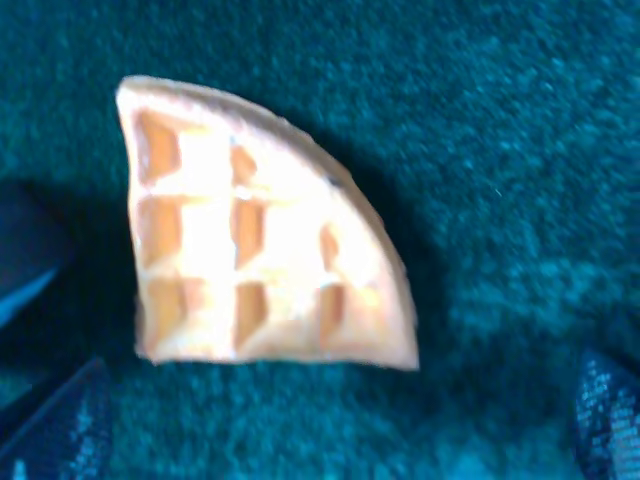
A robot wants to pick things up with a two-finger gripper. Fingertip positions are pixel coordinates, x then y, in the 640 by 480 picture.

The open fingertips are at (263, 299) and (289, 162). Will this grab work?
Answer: No

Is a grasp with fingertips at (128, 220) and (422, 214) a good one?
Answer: Yes

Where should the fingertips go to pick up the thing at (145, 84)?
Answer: [[128, 247], [407, 204]]

